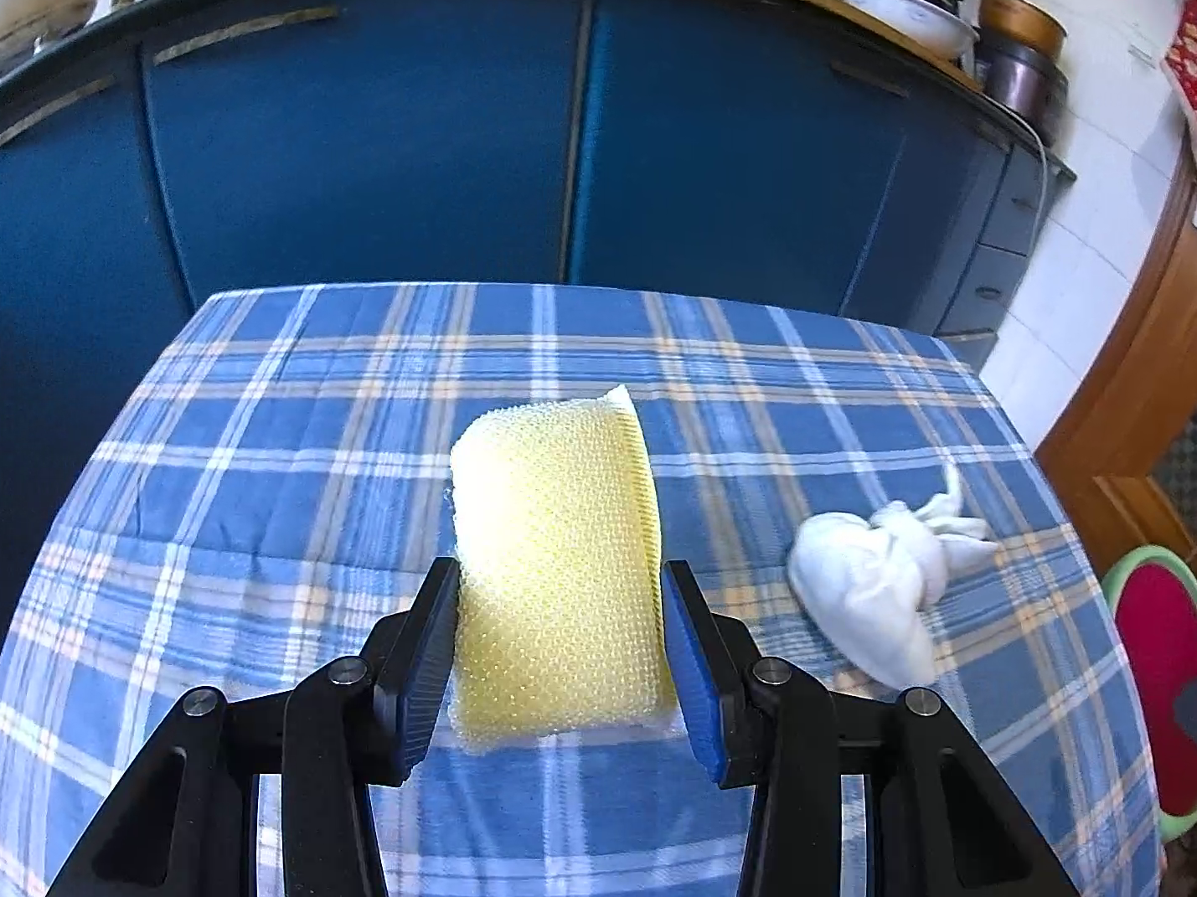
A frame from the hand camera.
Between the blue plaid cloth located at (258, 506) and the white cloth located at (868, 581), the distance is 22.8 cm.
To grasp the yellow sponge, the gripper must open about 4.6 cm.
Of the blue plaid cloth located at (258, 506) and the yellow sponge, the camera is farther from the blue plaid cloth.
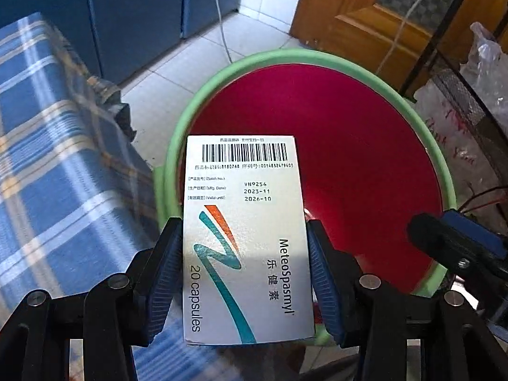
Between the blue plaid cloth located at (45, 201) and the white MeteoSpasmyl medicine box located at (247, 284), the distance is 12.5 cm.
To grasp the white MeteoSpasmyl medicine box, the gripper must open about 4.7 cm.
Of the white MeteoSpasmyl medicine box and the blue plaid cloth, the camera is farther from the blue plaid cloth.
